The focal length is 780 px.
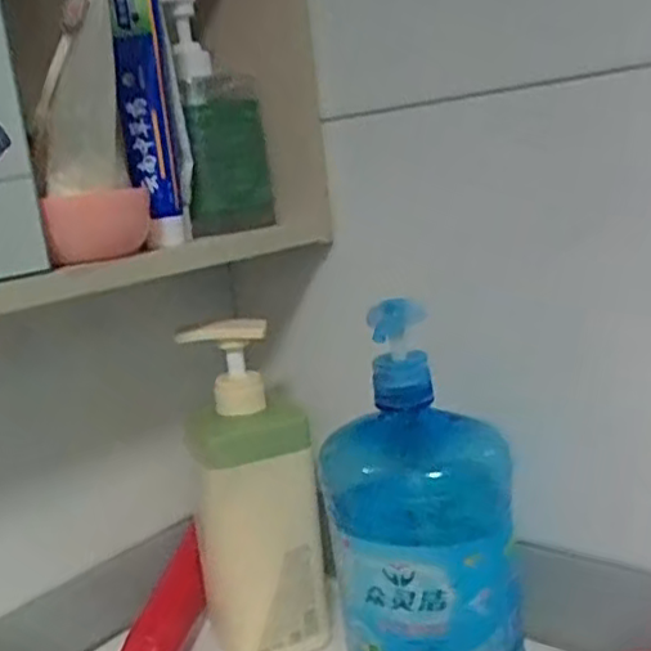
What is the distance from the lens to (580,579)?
0.498 metres

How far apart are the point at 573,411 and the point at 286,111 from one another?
0.420 metres

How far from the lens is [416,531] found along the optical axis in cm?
43.0

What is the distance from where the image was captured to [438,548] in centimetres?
42.8

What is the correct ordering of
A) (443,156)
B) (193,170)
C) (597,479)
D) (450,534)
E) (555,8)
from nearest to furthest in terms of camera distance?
(555,8) < (450,534) < (193,170) < (443,156) < (597,479)

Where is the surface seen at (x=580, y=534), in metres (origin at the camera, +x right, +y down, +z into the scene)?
(0.281, 0.230, 0.856)

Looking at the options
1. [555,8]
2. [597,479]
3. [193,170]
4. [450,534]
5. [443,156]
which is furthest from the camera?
[597,479]

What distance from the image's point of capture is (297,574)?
0.545m

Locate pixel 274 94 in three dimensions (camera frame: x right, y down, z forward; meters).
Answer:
(-0.038, -0.174, 0.589)

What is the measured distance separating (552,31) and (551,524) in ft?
2.071

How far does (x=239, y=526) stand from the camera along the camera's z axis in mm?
522

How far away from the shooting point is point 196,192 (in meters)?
0.520

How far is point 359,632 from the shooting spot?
474 mm

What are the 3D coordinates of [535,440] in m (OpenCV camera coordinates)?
(0.221, 0.121, 0.819)

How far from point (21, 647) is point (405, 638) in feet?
0.861

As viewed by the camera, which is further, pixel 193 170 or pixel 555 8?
pixel 193 170

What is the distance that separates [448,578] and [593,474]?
1.461 ft

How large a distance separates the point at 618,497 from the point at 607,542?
59 millimetres

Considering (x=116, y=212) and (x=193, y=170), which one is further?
(x=193, y=170)

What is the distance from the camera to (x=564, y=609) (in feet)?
1.673

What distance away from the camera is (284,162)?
0.627 metres

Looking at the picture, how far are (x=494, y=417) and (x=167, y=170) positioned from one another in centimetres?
47.0

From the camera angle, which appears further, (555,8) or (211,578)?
(211,578)
